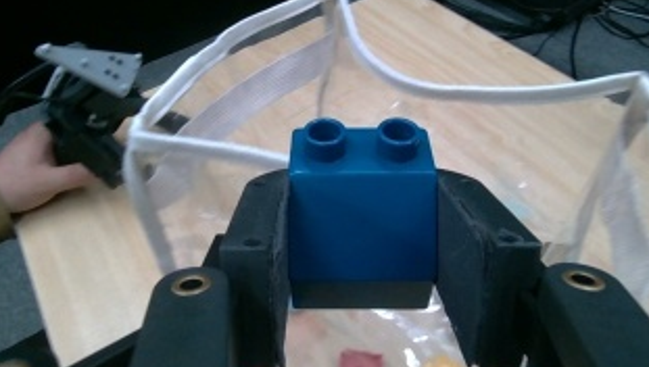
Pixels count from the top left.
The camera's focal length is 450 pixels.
A string stretched from the blue brick located at (362, 207) to the surface at (84, 151) would measure 37.3 cm.
Between the blue brick located at (362, 207) and the surface at (176, 299), the nearer to the camera turns out to be the surface at (176, 299).
Comparing the surface at (441, 213) and the surface at (564, 351), the smaller distance from the camera belongs to the surface at (564, 351).
The offset in depth of the surface at (84, 151) relative to the surface at (341, 303) is 28.5 cm.
The actual distance between the surface at (385, 197) and the surface at (564, 351) is close to 4.6 cm.
Of the surface at (385, 197) and the surface at (86, 234), the lower depth value goes to the surface at (385, 197).
The distance from the surface at (176, 299) to the surface at (441, 213) is 5.5 cm.
The direct distance between the surface at (86, 234) and the surface at (341, 303) works out to 39.1 cm.
